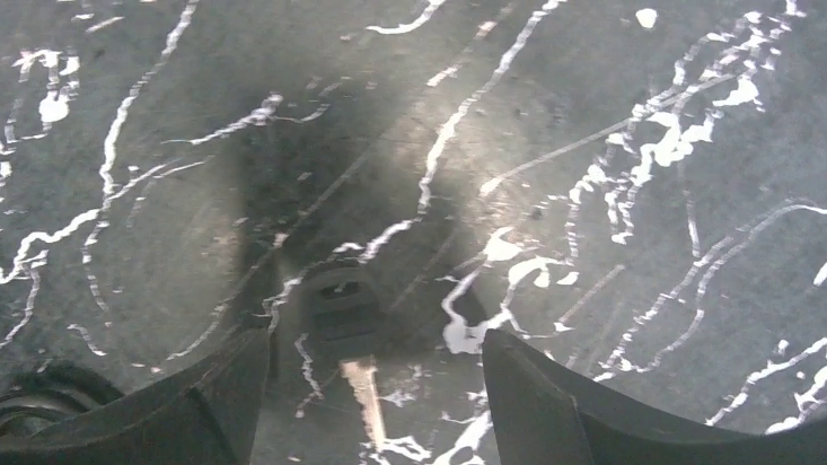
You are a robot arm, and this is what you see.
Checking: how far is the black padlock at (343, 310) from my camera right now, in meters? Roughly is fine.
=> The black padlock at (343, 310) lies at roughly 0.15 m from the camera.
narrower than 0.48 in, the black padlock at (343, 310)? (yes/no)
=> no
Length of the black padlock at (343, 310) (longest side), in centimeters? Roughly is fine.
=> Physically, the black padlock at (343, 310) is about 3 cm in length.
